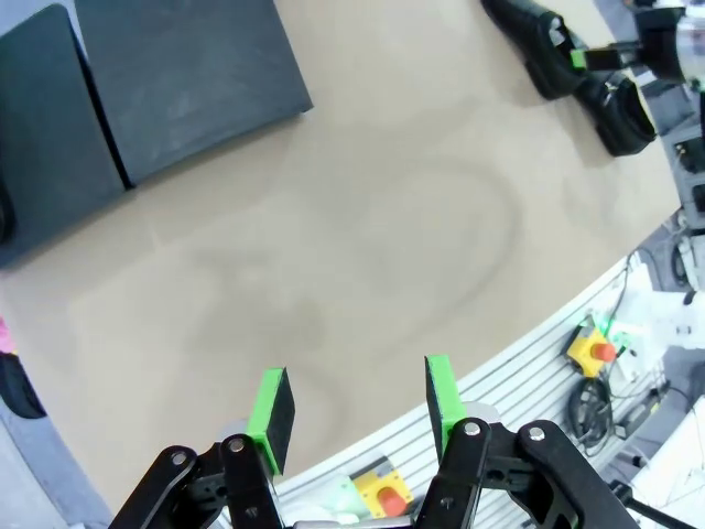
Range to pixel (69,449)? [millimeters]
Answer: 382 mm
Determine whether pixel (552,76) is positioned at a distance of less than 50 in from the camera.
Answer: yes
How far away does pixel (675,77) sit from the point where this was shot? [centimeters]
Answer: 30.1 cm
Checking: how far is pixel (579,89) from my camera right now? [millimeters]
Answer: 568 mm
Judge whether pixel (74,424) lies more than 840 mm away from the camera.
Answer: no
